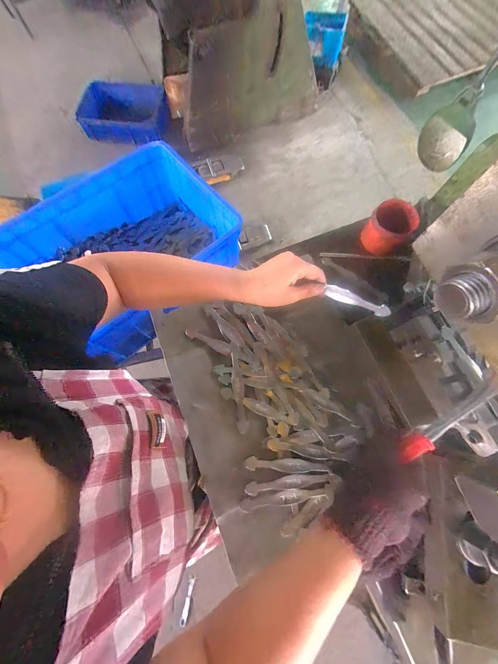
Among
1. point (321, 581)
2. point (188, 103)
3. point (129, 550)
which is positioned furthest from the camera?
point (188, 103)

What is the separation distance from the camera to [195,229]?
29.41 inches

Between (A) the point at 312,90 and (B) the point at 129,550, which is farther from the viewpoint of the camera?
(A) the point at 312,90

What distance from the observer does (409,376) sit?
0.426 metres

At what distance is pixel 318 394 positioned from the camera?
1.403 ft

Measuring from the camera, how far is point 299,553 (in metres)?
0.271

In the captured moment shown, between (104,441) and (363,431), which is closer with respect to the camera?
(104,441)

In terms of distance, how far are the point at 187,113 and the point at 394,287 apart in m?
1.766

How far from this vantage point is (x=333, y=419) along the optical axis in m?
0.419

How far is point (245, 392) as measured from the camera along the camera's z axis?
1.417 ft

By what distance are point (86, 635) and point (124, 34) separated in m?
2.109

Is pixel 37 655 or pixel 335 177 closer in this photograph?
pixel 37 655

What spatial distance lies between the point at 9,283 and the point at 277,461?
0.430 m

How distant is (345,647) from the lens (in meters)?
1.050

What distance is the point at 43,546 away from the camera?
17.5 centimetres

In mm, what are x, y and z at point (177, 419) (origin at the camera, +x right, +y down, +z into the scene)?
(-103, 125, 363)

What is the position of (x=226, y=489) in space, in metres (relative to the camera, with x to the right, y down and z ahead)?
(-0.033, 0.237, 0.383)

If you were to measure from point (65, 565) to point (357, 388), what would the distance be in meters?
0.417

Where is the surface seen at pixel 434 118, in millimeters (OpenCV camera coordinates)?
(451, -519, 618)

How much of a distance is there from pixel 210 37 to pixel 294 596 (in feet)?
6.427

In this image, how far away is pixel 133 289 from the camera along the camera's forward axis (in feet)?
1.141

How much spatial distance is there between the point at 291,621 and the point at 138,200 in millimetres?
852

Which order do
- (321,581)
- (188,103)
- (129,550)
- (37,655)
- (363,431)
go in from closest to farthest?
(37,655)
(129,550)
(321,581)
(363,431)
(188,103)
